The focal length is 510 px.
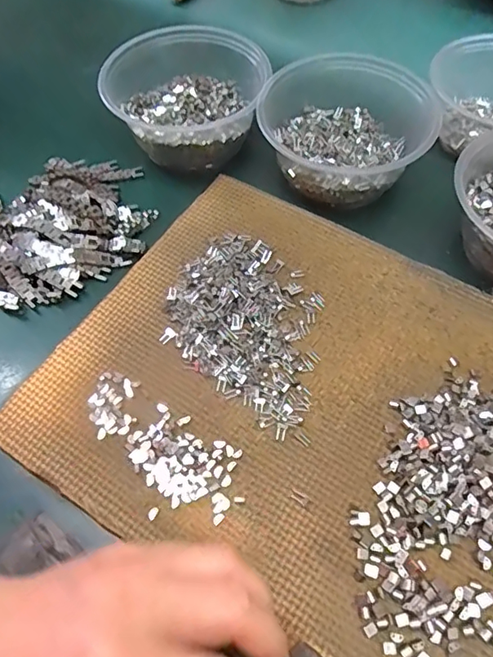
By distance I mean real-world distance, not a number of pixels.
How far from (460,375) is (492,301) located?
0.066 meters

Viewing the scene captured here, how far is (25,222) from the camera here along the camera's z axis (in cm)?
37.9

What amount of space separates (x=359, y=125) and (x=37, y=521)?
1.256 feet

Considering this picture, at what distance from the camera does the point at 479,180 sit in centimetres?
37.5

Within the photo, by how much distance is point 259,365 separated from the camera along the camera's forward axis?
13.07 inches

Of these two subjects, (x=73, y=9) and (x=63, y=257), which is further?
(x=73, y=9)

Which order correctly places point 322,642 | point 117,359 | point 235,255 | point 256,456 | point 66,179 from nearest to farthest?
point 322,642 < point 256,456 < point 117,359 < point 235,255 < point 66,179

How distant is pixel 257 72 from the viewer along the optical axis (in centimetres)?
41.6

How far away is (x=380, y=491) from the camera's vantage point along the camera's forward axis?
0.951 ft

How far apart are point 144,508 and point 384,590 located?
13.6cm

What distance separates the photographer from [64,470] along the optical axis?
302 millimetres

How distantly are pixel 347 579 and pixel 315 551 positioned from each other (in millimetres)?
21

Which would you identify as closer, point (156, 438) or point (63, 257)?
point (156, 438)

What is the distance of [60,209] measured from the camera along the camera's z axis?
0.383 m

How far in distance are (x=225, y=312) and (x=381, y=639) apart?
208 mm

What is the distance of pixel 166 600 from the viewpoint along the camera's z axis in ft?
0.653

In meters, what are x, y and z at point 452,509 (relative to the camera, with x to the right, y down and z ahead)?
(0.114, 0.100, 0.282)

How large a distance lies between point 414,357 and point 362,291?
6.0cm

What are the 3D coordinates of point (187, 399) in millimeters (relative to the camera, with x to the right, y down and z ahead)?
(-37, 45, 322)

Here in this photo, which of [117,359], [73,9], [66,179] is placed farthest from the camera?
[73,9]

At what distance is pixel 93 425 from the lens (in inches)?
12.36

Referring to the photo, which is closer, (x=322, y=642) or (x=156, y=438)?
(x=322, y=642)

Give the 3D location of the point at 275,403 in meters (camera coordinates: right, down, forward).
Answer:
(0.018, 0.047, 0.319)
